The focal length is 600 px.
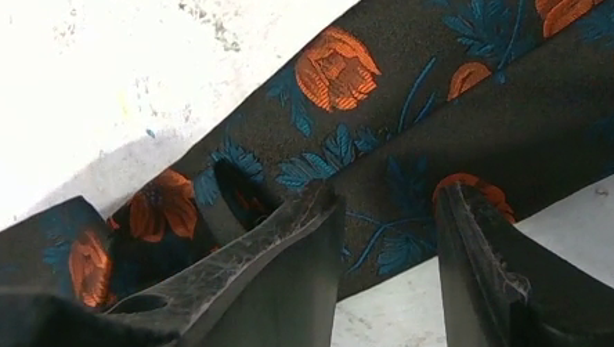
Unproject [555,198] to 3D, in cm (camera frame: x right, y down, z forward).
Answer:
(6.1, 0.6, 14.3)

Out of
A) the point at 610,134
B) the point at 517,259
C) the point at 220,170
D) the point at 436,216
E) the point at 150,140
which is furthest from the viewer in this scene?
the point at 150,140

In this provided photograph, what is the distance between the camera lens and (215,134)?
19.5 centimetres

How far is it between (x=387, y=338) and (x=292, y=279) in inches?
4.20

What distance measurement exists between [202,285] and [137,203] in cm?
14.4

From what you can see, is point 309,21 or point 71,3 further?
point 71,3

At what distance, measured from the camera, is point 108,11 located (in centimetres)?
21.3

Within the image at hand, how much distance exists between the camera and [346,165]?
0.173 meters

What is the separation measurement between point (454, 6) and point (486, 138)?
0.110 feet

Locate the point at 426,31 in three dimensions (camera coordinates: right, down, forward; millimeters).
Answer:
(30, -36, 146)

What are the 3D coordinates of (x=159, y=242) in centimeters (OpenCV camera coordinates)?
(-5.1, 2.4, 22.6)

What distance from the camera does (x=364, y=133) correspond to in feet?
0.544

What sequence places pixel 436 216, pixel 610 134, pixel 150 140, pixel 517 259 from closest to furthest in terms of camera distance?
pixel 517 259
pixel 610 134
pixel 436 216
pixel 150 140

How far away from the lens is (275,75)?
0.582 feet

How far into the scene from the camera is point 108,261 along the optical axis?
0.193 metres

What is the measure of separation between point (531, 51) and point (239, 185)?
0.101 meters

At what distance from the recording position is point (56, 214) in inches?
7.96

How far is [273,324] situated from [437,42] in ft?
0.301

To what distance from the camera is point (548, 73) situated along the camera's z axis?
131mm

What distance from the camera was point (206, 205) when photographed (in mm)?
202

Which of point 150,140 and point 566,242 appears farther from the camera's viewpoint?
point 150,140

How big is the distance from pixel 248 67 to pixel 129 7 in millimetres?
51
